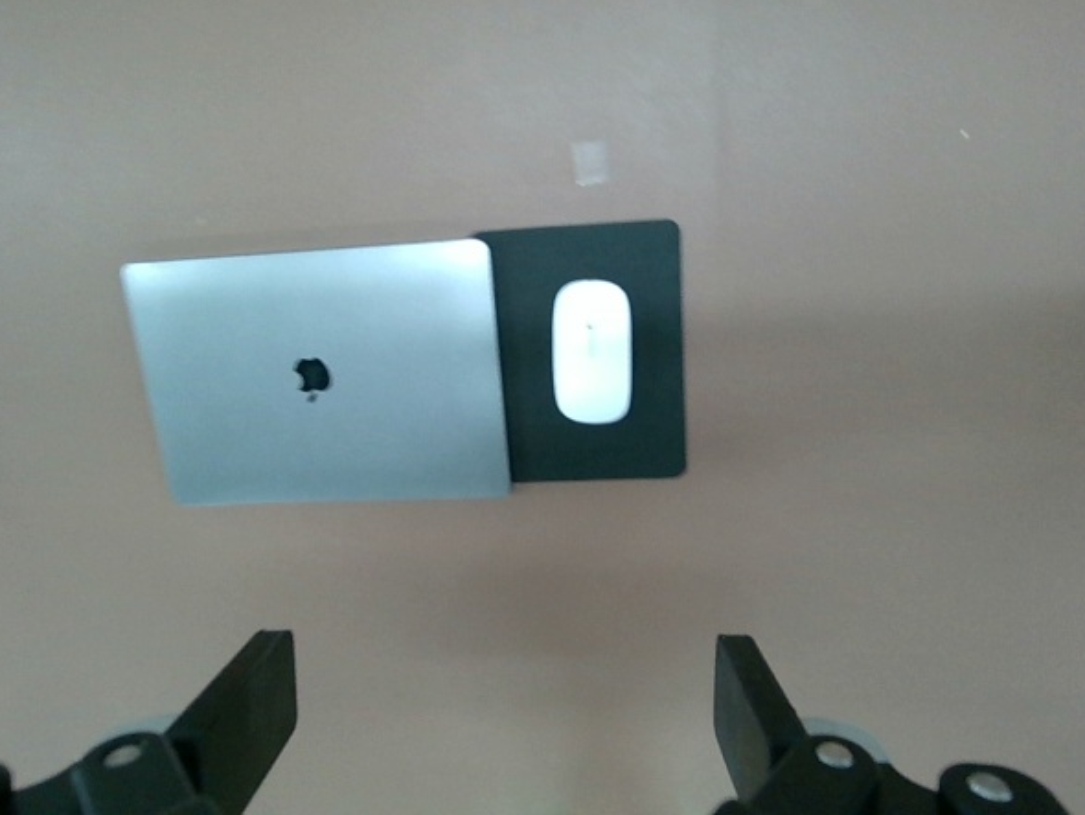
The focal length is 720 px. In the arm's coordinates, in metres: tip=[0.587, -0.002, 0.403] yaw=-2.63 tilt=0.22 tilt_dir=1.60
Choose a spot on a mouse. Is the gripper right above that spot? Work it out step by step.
Mouse: at (593, 309)
Spot straight below the gripper: (592, 314)
Gap right in the picture ≈ 0.001 m
Gap up in the picture ≈ 0.003 m
Picture right, in the arm's axes = (cos(yaw), sin(yaw)) = (cos(-2.63), sin(-2.63)) = (-0.872, -0.490)
Picture up, in the arm's axes = (-sin(yaw), cos(yaw)) = (0.490, -0.872)
Move = gap right * picture right + gap up * picture up = 0.001 * (-0.872, -0.490) + 0.003 * (0.490, -0.872) = (0.001, -0.003) m
Goal = tip + move = (0.587, -0.002) + (0.001, -0.003) = (0.588, -0.005) m
Distance to move = sqrt(0.001^2 + (-0.003)^2) = 0.003 m
Lined up (within 0.02 m)? 0.003 < 0.02, so yes
